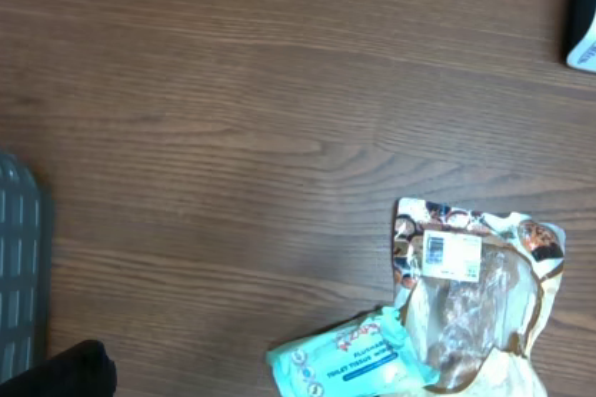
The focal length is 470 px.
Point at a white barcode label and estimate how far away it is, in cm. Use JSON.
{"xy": [452, 257], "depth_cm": 39.9}
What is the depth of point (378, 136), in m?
0.428
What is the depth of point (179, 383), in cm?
39.4
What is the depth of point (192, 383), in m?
0.395
